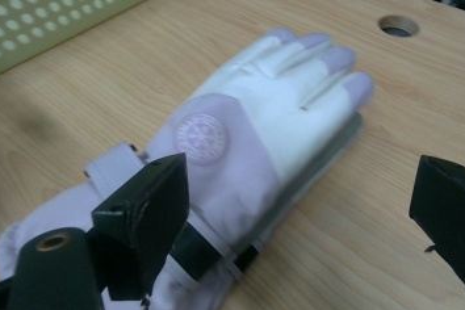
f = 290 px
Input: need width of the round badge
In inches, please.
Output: The round badge: about 1.2 in.
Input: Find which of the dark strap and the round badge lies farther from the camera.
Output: I'd go with the round badge.
